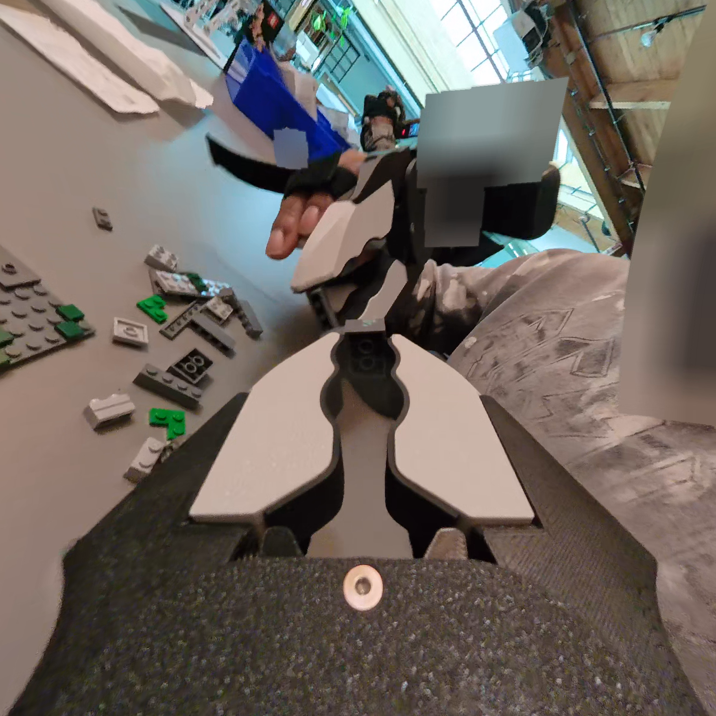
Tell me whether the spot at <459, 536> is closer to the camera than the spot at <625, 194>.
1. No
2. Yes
2. Yes

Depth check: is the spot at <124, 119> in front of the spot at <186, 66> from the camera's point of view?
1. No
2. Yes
2. Yes

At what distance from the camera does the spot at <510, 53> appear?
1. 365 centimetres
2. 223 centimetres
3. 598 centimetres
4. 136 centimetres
1. 365 centimetres

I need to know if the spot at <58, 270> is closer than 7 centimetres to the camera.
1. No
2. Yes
1. No

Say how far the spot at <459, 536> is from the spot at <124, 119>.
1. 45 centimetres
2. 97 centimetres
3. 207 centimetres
1. 45 centimetres

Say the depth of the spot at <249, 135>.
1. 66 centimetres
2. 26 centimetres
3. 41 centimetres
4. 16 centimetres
1. 66 centimetres

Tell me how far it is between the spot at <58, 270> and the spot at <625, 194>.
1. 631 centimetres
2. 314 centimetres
1. 631 centimetres

